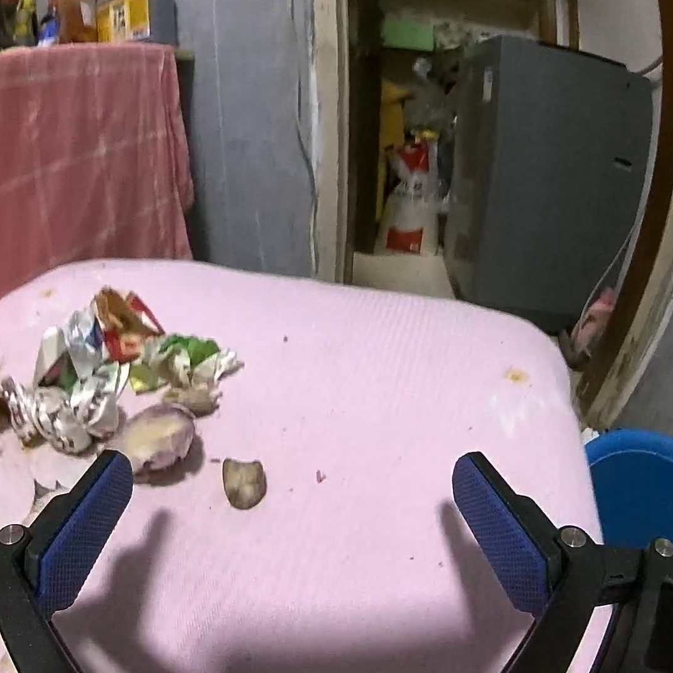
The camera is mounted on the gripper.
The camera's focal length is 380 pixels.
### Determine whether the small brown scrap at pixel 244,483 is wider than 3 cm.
Nope

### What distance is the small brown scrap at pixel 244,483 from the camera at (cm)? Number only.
13.8

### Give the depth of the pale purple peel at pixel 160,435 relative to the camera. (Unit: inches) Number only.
5.7

